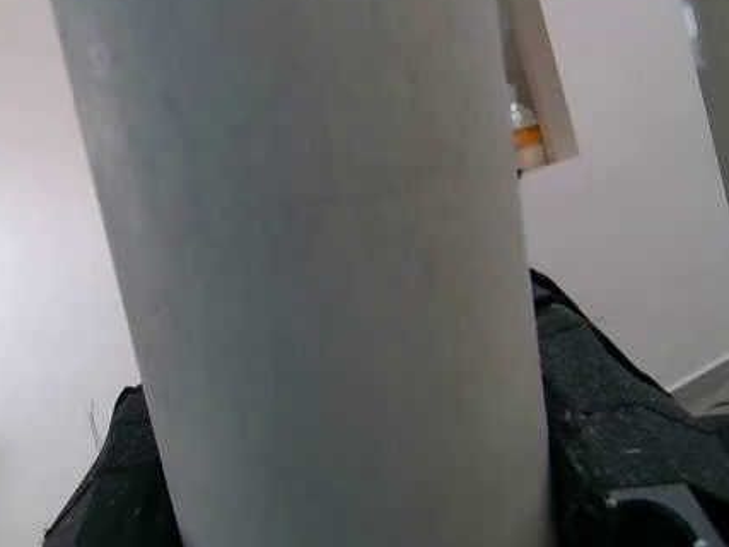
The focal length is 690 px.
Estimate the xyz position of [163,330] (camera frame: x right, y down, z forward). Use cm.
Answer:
(-1.7, 0.5, 5.7)

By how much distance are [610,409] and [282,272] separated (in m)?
0.035

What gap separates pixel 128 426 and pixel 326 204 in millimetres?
37

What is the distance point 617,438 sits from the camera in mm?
64

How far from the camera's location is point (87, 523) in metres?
0.061

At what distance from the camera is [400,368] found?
54 millimetres

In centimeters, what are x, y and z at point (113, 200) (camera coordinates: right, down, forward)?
(-2.2, -0.6, 5.7)

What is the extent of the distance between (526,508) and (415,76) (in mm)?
38

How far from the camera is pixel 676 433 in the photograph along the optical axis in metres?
0.065

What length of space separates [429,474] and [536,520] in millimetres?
14

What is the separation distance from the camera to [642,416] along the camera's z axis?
0.066 m

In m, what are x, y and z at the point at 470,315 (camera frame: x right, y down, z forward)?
(0.008, 0.003, 0.057)

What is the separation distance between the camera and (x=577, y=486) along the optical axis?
6.1 centimetres

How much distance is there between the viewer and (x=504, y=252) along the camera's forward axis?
0.059m

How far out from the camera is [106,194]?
5.8cm

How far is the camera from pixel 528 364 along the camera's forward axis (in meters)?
0.062

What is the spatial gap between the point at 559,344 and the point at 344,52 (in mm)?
41
